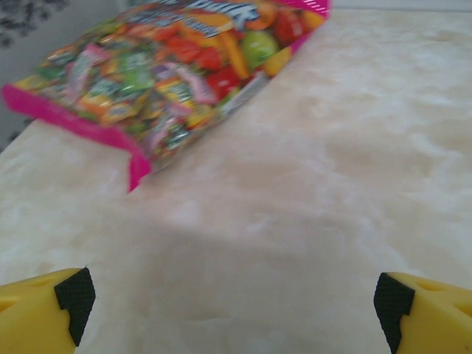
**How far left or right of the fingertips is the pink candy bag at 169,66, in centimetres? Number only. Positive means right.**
-4.8

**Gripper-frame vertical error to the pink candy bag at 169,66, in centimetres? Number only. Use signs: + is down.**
-5.3

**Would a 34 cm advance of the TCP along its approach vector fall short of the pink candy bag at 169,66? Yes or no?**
No

